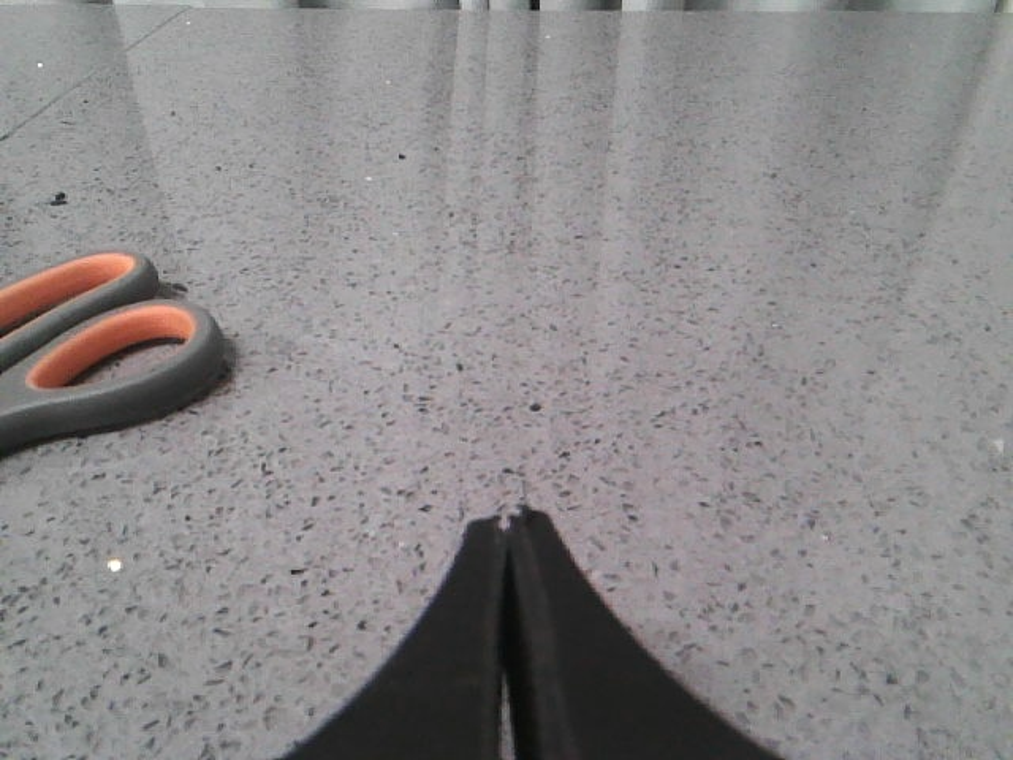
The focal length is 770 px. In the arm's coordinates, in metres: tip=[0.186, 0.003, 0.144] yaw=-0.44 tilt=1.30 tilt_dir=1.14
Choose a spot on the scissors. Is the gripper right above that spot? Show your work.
Scissors: at (83, 309)
Where the gripper would land: (525, 711)
Gap right in the picture ~ -0.122 m
Gap up in the picture ~ 0.115 m
Picture right, in the arm's axes = (cos(yaw), sin(yaw)) = (cos(-0.44), sin(-0.44)) = (0.905, -0.426)
Picture up, in the arm's axes = (-sin(yaw), cos(yaw)) = (0.426, 0.905)
Move = gap right * picture right + gap up * picture up = -0.122 * (0.905, -0.426) + 0.115 * (0.426, 0.905) = (-0.061, 0.156) m
Goal = tip + move = (0.186, 0.003) + (-0.061, 0.156) = (0.125, 0.159) m
Length of the move = sqrt((-0.061)**2 + 0.156**2) = 0.168 m
Lined up (within 0.02 m)? 0.168 >= 0.02, so no
